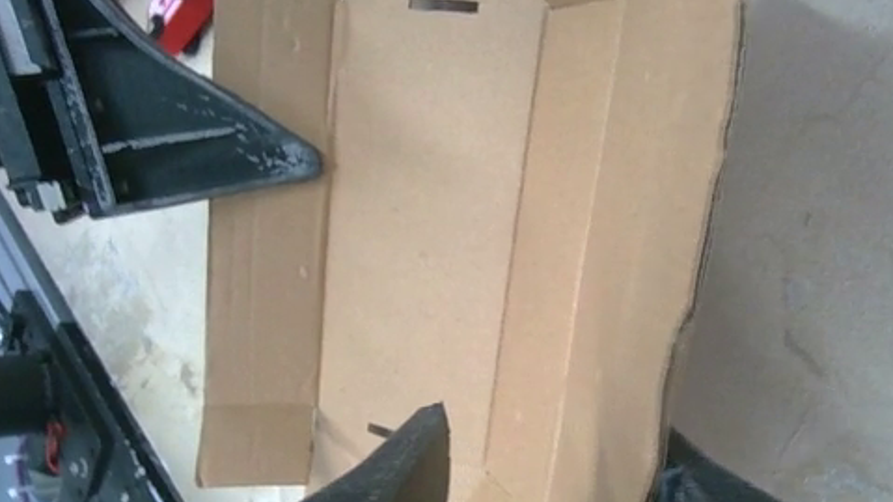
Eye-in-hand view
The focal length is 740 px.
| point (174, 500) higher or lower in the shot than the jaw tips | lower |
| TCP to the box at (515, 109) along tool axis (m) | 0.156 |
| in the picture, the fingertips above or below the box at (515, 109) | below |
